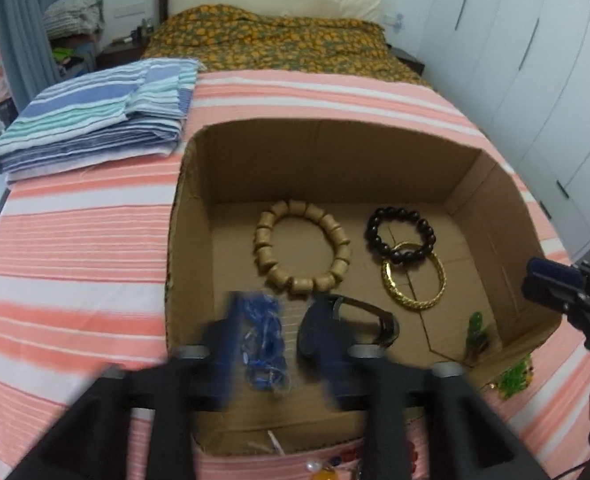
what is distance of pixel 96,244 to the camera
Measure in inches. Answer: About 7.9 inches from the camera.
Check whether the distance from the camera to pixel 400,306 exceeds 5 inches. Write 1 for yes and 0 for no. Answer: 1
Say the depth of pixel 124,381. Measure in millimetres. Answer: Somewhere near 61 millimetres.
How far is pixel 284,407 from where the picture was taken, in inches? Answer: Around 6.3 inches.
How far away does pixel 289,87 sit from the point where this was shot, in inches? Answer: About 16.5 inches from the camera.
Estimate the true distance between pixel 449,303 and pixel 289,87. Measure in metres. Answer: approx 0.407 metres
